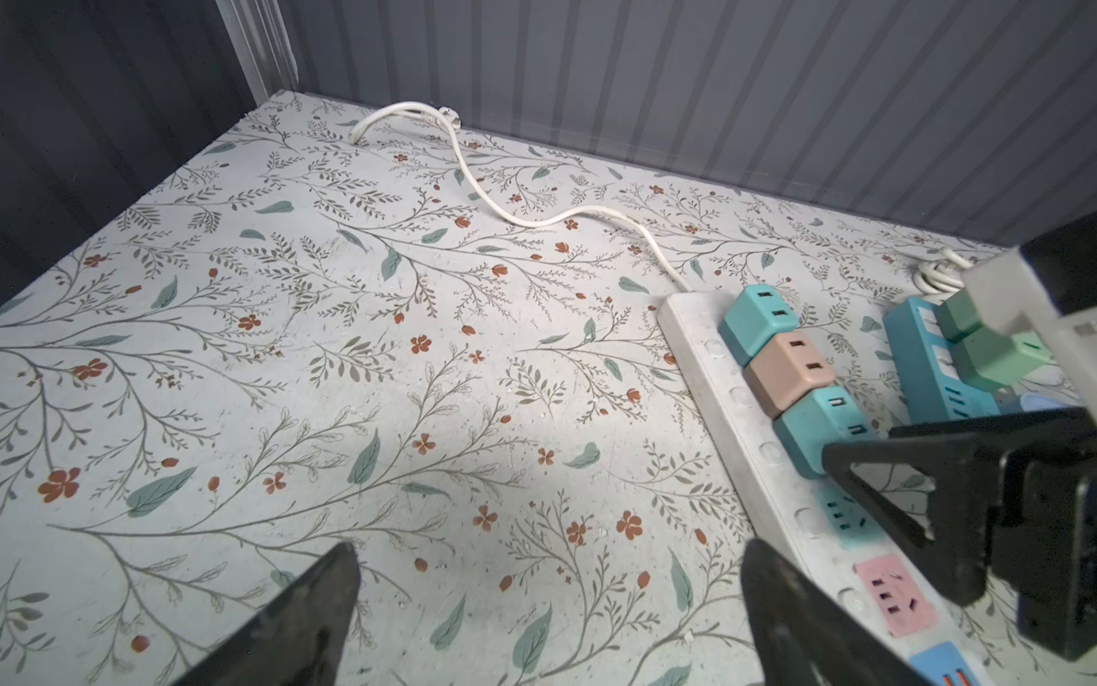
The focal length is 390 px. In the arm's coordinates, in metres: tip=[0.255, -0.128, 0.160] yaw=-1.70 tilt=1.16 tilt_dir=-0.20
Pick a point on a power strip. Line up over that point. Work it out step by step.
Power strip: pixel (783, 498)
Going straight down, the gripper lands at: (503, 629)
Offset right in the picture ≈ 0.171 m
Offset up in the picture ≈ 0.063 m
Picture right, in the arm's axes = (cos(yaw), sin(yaw)) = (cos(-1.70), sin(-1.70)) = (-0.129, -0.992)
Picture up, in the arm's axes = (-sin(yaw), cos(yaw)) = (0.992, -0.129)
Move = offset right × picture right + offset up × picture up = 0.171 × (-0.129, -0.992) + 0.063 × (0.992, -0.129) = (0.040, -0.178) m
Target = tip + move = (0.255, -0.128) + (0.040, -0.178) = (0.295, -0.306) m
Distance to move = √(0.040² + (-0.178)²) = 0.182 m
Lined up to begin with (within 0.02 m)? 0.182 ≥ 0.02, so no
